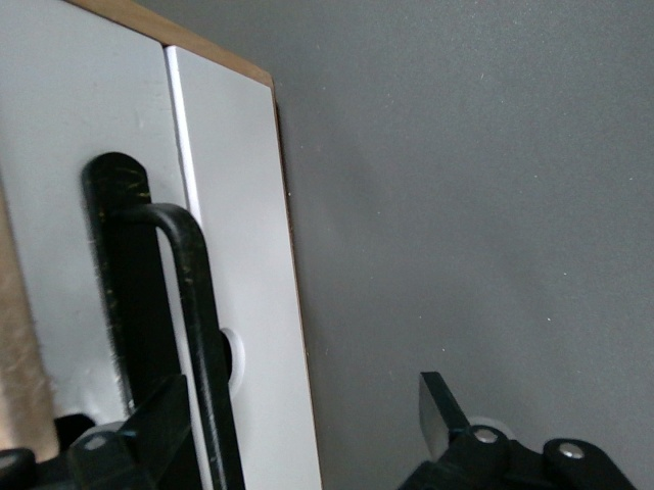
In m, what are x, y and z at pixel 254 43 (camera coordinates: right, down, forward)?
(-0.056, -0.153, 0.293)

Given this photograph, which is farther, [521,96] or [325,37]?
[325,37]

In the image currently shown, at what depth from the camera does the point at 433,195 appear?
0.892 ft

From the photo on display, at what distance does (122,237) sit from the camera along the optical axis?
151 mm

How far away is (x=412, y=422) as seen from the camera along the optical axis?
307mm

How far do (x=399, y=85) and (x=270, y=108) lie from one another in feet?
0.30

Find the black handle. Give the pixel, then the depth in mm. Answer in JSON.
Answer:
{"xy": [194, 306], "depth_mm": 146}

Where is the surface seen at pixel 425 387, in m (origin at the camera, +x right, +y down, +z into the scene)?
(0.033, 0.048, 0.138)

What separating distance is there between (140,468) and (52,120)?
11.3 cm

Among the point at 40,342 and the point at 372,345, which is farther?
the point at 372,345

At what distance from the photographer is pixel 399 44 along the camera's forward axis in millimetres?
262

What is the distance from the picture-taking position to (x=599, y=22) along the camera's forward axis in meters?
0.23

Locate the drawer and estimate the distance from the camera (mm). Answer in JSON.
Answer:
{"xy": [240, 255], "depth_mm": 232}

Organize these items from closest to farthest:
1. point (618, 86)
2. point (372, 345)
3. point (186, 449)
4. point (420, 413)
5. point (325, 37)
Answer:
point (420, 413), point (186, 449), point (618, 86), point (325, 37), point (372, 345)

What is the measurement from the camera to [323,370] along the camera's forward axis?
1.060 ft

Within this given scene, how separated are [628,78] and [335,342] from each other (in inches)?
10.12

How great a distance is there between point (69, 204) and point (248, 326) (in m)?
0.13

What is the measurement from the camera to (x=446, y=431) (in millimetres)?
115

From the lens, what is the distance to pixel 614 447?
26.4cm
